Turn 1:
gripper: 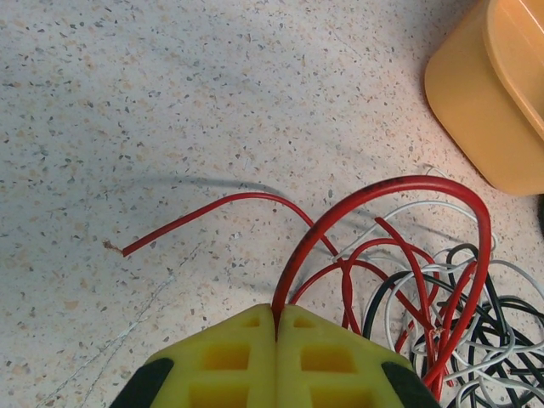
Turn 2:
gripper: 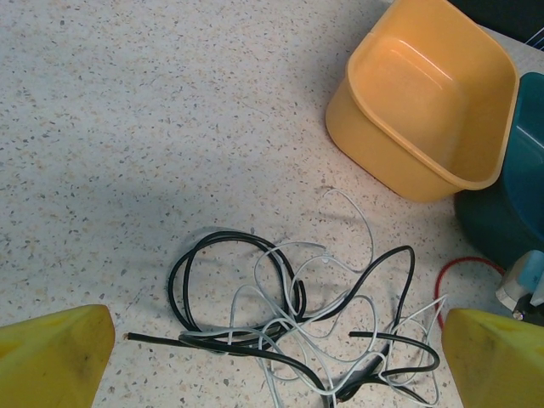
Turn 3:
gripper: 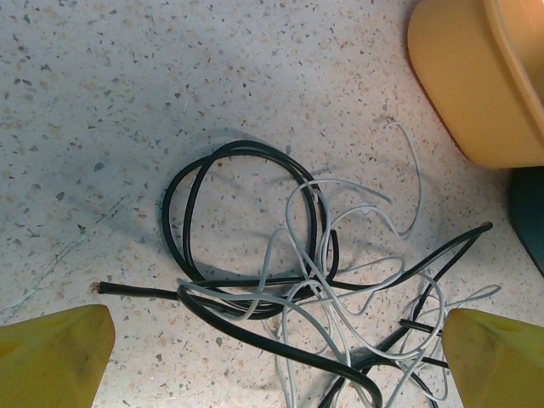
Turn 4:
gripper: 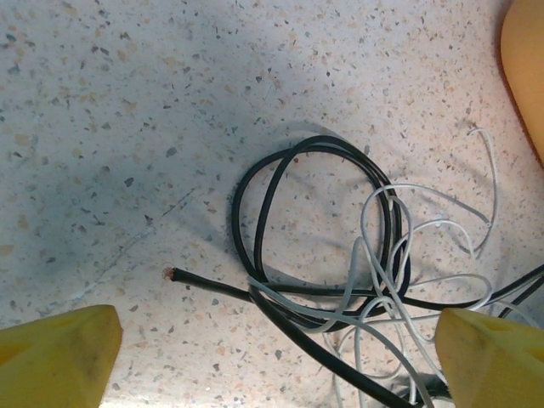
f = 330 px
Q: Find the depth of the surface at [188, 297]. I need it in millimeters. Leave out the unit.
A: 128
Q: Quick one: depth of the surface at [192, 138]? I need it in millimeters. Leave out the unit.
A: 129
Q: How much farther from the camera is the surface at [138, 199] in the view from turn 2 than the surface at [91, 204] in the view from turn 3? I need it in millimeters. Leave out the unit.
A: 99
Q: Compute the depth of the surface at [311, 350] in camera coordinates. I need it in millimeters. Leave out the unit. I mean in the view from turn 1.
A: 70
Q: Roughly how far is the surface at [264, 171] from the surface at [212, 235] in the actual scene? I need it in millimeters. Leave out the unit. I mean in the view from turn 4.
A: 35
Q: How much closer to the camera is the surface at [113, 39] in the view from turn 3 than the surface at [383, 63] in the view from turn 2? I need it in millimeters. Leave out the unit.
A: 248
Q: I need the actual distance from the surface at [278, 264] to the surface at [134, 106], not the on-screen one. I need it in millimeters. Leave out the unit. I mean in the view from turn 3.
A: 104
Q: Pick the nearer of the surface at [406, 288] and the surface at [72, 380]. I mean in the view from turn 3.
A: surface at [72, 380]
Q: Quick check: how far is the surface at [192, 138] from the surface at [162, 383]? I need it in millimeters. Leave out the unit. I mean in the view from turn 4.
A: 94
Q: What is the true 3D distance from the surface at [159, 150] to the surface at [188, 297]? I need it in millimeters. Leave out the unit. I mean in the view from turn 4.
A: 57
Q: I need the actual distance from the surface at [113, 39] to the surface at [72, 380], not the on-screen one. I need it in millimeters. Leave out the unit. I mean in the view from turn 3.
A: 136
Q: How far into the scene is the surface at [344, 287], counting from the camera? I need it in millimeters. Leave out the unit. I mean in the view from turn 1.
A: 194
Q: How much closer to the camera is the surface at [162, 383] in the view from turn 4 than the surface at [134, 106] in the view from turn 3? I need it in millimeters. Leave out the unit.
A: 25
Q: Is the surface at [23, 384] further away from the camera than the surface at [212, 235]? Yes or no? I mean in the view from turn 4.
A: No
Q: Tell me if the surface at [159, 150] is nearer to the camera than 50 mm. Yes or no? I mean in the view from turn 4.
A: No
